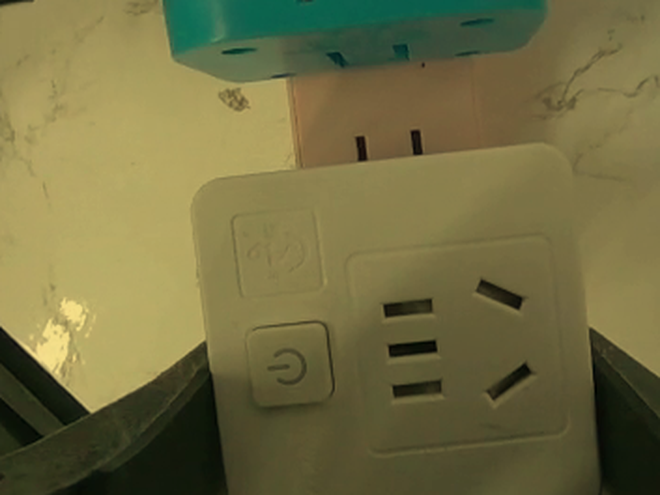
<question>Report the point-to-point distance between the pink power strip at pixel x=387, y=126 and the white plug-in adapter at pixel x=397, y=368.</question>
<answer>4.7 cm.</answer>
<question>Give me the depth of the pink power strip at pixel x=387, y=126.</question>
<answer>13.4 cm.</answer>
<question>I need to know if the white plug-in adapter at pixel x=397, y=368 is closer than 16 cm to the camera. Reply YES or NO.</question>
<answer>YES.</answer>
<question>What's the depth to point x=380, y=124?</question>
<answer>13.5 cm.</answer>
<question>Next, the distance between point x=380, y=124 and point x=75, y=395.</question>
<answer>21.0 cm.</answer>
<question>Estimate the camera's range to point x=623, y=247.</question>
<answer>19.0 cm.</answer>
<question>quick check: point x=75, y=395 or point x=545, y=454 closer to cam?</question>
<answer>Point x=545, y=454.</answer>
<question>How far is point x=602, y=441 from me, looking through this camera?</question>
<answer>11.1 cm.</answer>
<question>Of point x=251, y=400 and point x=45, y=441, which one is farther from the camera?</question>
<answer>Point x=251, y=400.</answer>
